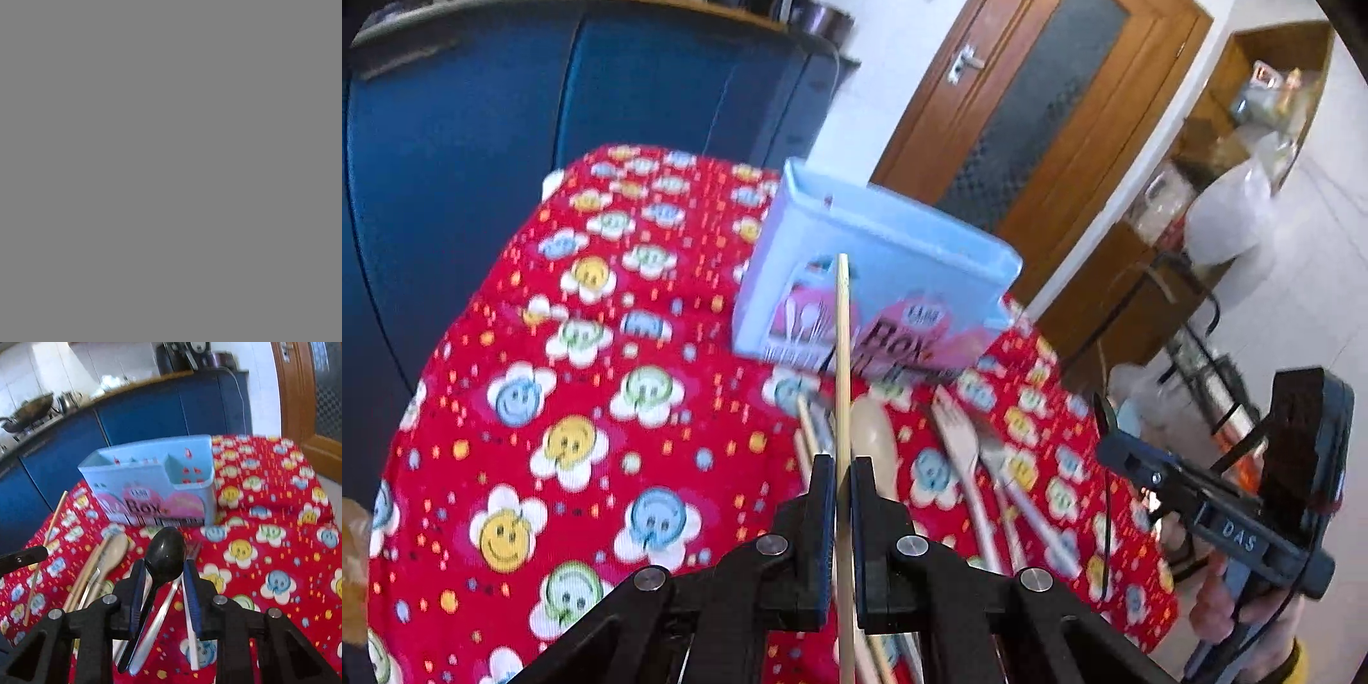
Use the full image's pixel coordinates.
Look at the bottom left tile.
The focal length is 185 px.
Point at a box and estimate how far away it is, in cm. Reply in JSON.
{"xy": [154, 478], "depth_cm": 21.4}
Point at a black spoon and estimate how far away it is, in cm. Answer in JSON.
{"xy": [166, 553], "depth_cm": 11.7}
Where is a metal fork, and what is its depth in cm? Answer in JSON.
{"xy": [163, 607], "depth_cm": 17.5}
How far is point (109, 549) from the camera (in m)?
0.248
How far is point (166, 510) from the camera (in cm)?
25.0
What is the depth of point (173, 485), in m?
0.215
